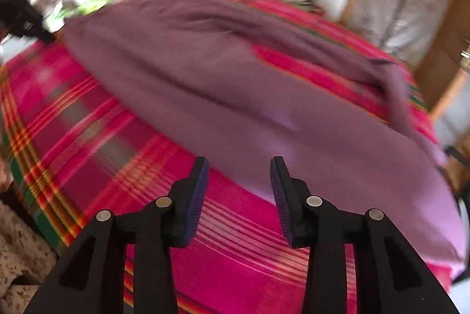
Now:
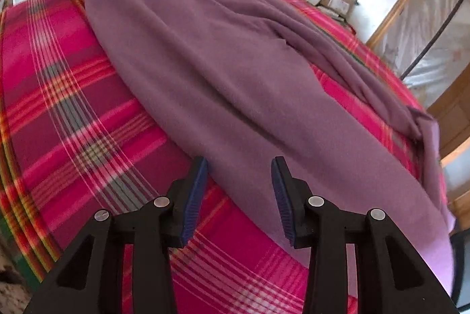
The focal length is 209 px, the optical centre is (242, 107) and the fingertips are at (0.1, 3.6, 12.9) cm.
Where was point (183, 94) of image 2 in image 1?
[154, 89]
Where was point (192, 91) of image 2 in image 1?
[159, 86]
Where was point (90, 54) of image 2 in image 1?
[79, 77]
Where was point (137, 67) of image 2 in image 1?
[113, 77]
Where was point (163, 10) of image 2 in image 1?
[127, 35]
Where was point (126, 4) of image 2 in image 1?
[98, 38]
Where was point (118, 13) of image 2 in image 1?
[94, 45]
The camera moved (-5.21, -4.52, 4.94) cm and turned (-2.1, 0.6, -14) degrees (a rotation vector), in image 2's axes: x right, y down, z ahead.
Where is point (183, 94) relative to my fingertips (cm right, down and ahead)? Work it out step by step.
Same point in image 1: (154, 89)
Lens distortion: too large to triangulate
Depth by eye: about 15.1 cm
Right of the camera: about -4.4 cm
Down from the camera: about -1.0 cm
From the fingertips = (right, down, depth) - fingertips = (-4.4, -1.0, 15.1) - (0.1, 3.6, 12.9) = (-4.5, -4.6, 2.2) cm
Between the fingers? no
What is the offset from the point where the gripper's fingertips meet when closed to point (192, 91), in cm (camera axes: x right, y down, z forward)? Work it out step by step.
Same point in image 1: (159, 86)
Lens distortion: too large to triangulate
Depth by eye: about 15.4 cm
Right of the camera = (x - centre x) * depth / focal length = (192 - 242) * 15.4 / 209 = -3.7 cm
Down from the camera = (y - centre y) * depth / focal length = (91 - 107) * 15.4 / 209 = -1.2 cm
From the fingertips = (right, down, depth) - fingertips = (-3.7, -1.2, 15.4) - (0.1, 3.6, 12.9) = (-3.8, -4.8, 2.5) cm
Between the fingers? no
